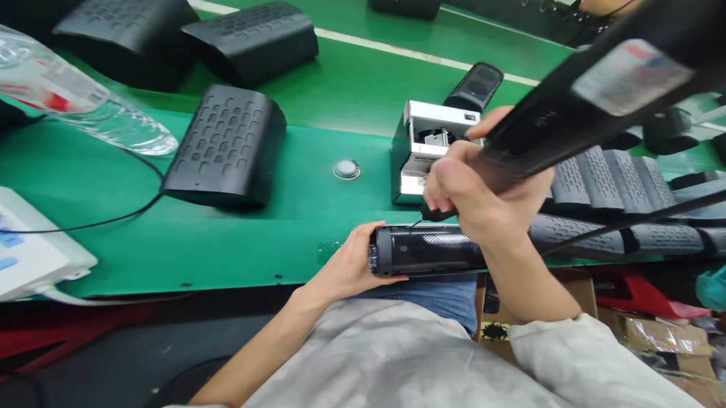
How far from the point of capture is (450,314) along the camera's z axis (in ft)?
1.374

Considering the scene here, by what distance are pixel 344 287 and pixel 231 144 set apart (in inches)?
11.59

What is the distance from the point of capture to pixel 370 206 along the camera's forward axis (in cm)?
37.5

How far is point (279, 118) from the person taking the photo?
383mm

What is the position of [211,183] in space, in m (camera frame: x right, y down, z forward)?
(-0.180, -0.033, 0.290)

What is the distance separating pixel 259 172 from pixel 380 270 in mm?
274

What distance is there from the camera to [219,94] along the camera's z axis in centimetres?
33.1

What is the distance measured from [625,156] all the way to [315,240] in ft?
2.500

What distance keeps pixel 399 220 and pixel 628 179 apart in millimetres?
556

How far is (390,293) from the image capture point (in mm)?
461

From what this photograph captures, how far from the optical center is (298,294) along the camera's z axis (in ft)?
0.960

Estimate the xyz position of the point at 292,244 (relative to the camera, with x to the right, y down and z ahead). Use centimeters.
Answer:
(-10.9, 8.8, 34.9)

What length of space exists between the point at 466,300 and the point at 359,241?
0.388 metres

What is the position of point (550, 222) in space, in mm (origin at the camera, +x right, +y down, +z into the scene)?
(331, 42, 281)

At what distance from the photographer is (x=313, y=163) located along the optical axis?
41.1cm

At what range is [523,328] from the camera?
8.48 inches

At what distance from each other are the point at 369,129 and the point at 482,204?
16.95 inches

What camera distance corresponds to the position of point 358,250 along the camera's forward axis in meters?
0.278
